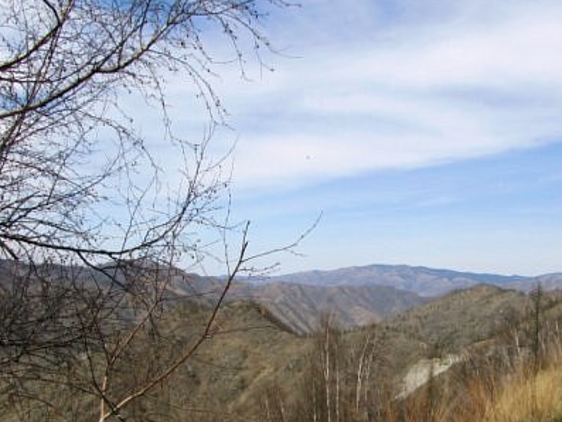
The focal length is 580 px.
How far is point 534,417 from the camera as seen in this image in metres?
6.55

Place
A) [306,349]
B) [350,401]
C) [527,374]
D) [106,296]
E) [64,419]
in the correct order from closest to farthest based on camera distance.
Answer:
[106,296] < [64,419] < [527,374] < [350,401] < [306,349]

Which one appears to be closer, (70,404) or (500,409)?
(70,404)

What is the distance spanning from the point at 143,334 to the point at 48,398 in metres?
0.74

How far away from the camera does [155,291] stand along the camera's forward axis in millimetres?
3099

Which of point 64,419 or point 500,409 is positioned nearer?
point 64,419

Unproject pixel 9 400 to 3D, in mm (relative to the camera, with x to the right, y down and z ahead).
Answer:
(-1600, 1118, 3451)

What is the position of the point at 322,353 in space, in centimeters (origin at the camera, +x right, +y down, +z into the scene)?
(111, 385, 1547)

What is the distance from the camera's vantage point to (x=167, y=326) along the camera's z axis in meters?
3.46

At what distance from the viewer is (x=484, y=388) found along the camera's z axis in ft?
25.1

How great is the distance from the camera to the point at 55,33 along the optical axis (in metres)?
2.78

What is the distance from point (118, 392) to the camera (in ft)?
11.1

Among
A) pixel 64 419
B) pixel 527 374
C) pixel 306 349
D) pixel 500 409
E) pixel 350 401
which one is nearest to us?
pixel 64 419

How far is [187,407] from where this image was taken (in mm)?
3450

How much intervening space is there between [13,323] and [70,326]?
0.29m

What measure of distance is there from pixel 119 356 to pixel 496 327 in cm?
3624

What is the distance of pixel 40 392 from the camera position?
3406mm

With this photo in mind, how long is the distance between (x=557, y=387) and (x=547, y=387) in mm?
640

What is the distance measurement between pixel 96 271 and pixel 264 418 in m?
9.63

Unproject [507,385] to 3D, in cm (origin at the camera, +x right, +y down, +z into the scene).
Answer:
(307, 237, 760)

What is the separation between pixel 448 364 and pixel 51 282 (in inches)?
661

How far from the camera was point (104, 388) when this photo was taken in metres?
2.62

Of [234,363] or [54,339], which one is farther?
[234,363]
